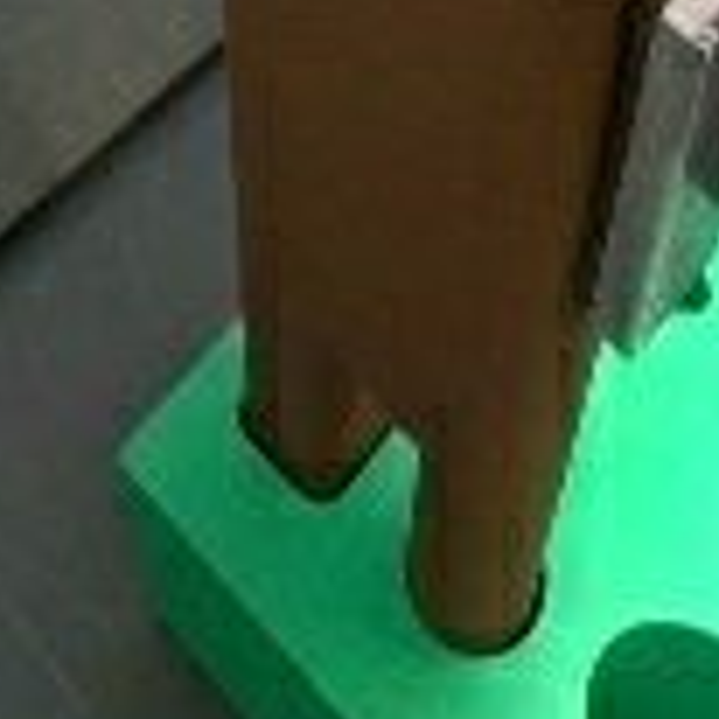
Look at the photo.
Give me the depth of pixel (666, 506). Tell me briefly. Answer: 21.8 cm, roughly.
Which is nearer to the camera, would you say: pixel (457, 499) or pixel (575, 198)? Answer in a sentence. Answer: Pixel (575, 198) is closer.
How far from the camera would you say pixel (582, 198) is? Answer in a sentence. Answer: I'd say 12.8 cm.
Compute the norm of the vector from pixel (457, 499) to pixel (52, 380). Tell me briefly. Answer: ~15.0 cm
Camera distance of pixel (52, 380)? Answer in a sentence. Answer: That's 28.8 cm.
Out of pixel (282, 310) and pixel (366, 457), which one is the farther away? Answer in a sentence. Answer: Pixel (366, 457) is further away.
